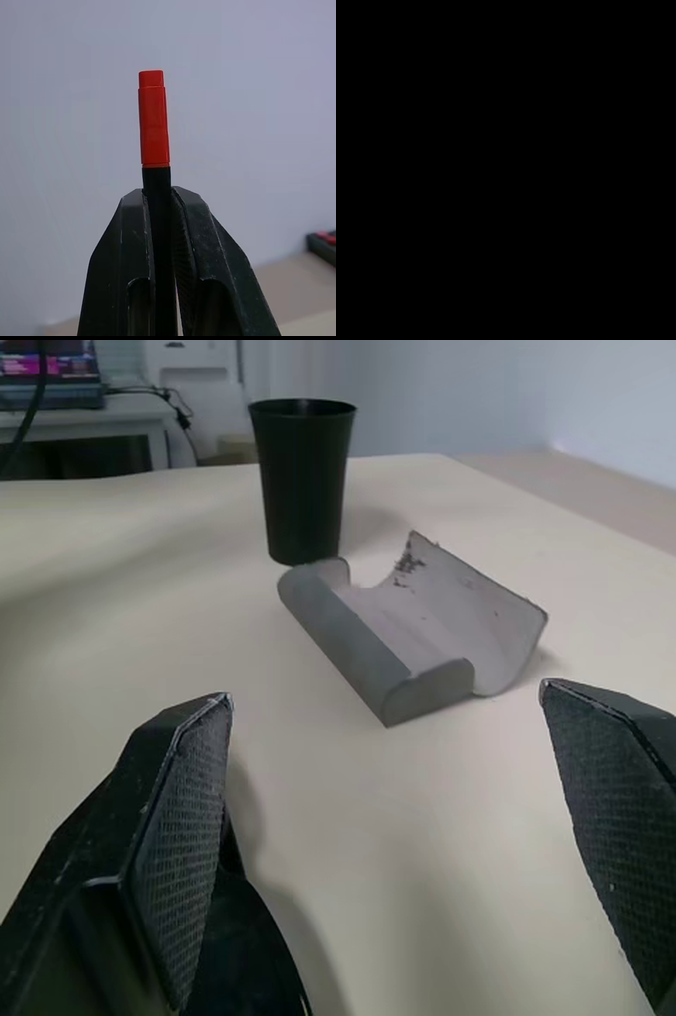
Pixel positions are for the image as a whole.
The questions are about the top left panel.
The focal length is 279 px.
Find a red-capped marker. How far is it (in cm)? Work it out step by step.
Pixel: (154, 118)
Endpoints: (151, 71), (156, 167)
Apparent size = sqrt((156 - 151)^2 + (167 - 71)^2) = 96 px
Physical size ≈ 3.6 cm
Distance from the camera = focal length * physical size / apparent size = 279 * 3.6 / 96 = 10.5 cm
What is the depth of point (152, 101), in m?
0.10
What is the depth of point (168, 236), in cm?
9.0
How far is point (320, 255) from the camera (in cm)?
59.2
